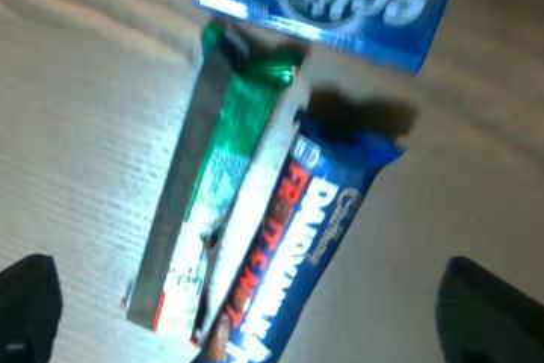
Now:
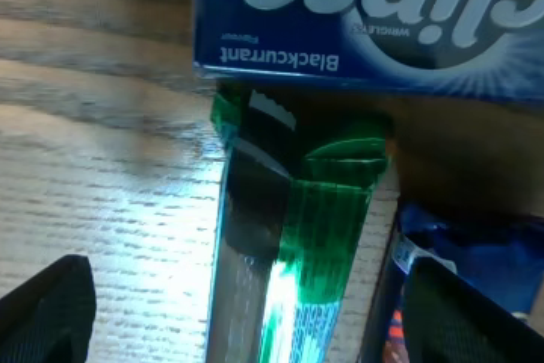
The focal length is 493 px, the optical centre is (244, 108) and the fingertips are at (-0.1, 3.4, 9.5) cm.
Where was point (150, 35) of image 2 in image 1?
out of view
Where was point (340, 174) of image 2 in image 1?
[264, 81]
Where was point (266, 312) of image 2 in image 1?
[205, 155]
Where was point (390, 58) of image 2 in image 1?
[297, 16]
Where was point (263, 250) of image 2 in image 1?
[211, 116]
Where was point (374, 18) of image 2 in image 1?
out of view
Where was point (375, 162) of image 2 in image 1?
[285, 79]
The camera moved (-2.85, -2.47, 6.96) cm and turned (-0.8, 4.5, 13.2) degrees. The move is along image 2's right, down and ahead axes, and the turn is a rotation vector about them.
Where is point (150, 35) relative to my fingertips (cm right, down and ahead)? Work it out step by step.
Same point in image 1: out of view, so can't triangulate
Depth by eye ≈ 10.9 cm
Right of the camera = (x - centre x) × depth / focal length = (150 - 244) × 10.9 / 493 = -2.1 cm
Down from the camera = (y - centre y) × depth / focal length = (35 - 108) × 10.9 / 493 = -1.6 cm
Offset = (right, down, depth) - fingertips = (-2.1, -1.6, 10.9) - (-0.1, 3.4, 9.5) = (-2.0, -5.0, 1.4) cm
Would the fingertips close on that exact spot? no
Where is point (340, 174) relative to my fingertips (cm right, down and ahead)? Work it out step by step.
Same point in image 1: (264, 81)
Lens distortion: small
Corrected for the turn = (264, 81) rotated by (0.8, -4.5, -13.2) degrees = (218, 75)
Shift in x = 218 - 340 = -122 px
Pixels from centre = 218 - 244 = -26 px
Depth = (focal length × move right - pixels from centre × move ahead) / shift = (493 × (-2.85) - (-26) × 6.96) / (-122) = (-1405.05 - (-180.96)) / (-122) = -1224.09 / (-122) = 10.0 cm
Right of the camera = (x - centre x) × depth / focal length = (340 - 244) × 10.0 / 493 = 1.9 cm
Down from the camera = (y - centre y) × depth / focal length = (174 - 108) × 10.0 / 493 = 1.3 cm
Offset = (right, down, depth) - fingertips = (1.9, 1.3, 10.0) - (-0.1, 3.4, 9.5) = (2.0, -2.1, 0.5) cm
Would the fingertips close on that exact spot? maybe
